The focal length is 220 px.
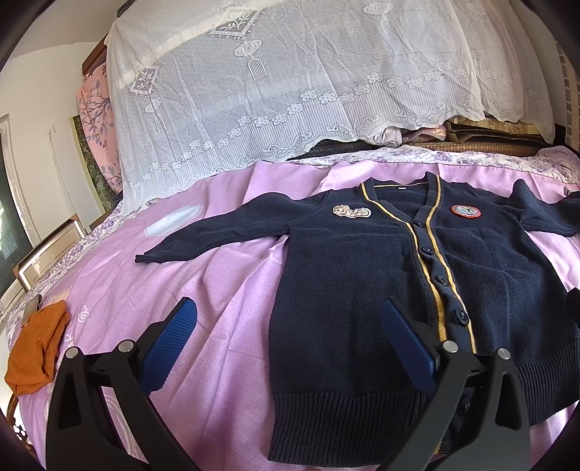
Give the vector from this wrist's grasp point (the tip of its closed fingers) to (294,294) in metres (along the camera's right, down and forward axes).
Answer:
(0.007, 0.022, 0.087)

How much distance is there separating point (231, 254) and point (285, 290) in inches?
3.75

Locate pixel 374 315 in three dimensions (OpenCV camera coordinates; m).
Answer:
(0.072, 0.065, 0.171)

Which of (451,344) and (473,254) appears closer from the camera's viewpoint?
(451,344)

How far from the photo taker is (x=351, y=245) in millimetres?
255

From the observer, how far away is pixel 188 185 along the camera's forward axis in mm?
764

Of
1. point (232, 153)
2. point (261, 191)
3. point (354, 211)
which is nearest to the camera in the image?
point (354, 211)

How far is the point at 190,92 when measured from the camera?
0.626 m

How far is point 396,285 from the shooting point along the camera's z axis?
19.0 cm

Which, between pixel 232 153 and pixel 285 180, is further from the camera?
pixel 232 153

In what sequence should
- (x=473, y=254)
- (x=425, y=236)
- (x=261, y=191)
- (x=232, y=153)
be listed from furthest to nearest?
(x=232, y=153) > (x=261, y=191) > (x=425, y=236) > (x=473, y=254)

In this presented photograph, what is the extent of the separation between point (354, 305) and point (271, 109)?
0.665m

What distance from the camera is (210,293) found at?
0.687 feet

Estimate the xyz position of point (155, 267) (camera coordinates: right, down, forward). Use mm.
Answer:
(-220, 50, 320)

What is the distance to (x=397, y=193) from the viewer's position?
35.9 centimetres

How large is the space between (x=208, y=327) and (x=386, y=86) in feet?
2.319

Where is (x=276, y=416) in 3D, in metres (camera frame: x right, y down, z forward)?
(-0.008, 0.123, 0.117)

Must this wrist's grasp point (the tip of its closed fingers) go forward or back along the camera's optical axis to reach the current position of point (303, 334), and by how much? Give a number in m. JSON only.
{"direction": "forward", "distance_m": 0.045}

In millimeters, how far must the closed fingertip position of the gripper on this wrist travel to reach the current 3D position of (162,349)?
78

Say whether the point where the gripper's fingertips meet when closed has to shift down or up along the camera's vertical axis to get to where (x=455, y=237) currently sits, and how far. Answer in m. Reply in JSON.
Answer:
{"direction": "up", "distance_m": 0.034}

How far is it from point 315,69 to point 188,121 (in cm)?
48.4

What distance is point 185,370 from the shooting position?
0.154 metres

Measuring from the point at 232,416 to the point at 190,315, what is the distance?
0.303 ft

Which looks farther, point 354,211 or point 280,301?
point 354,211

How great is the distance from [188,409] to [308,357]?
0.106 metres

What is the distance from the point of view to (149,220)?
559 mm

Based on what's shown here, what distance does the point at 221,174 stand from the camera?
68.8cm
